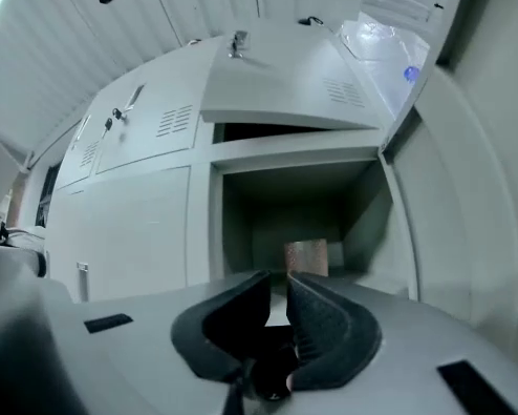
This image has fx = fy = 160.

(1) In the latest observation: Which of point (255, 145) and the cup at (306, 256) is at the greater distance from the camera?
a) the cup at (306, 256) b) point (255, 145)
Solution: a
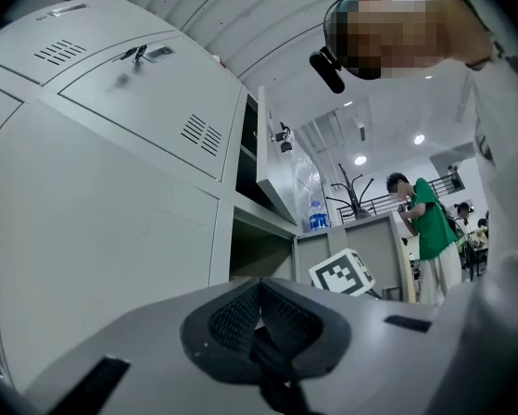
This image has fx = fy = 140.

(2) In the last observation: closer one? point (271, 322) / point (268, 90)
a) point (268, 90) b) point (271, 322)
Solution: b
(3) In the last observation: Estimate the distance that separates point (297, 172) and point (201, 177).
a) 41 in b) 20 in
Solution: b
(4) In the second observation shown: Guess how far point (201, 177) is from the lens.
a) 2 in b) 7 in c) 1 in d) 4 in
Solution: b
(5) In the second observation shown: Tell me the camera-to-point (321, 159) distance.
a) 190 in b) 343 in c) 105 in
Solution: a
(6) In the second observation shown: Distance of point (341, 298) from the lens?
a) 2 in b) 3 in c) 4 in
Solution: b
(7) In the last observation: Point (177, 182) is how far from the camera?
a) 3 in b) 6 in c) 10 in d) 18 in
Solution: b
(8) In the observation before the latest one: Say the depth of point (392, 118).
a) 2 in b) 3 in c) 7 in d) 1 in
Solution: c
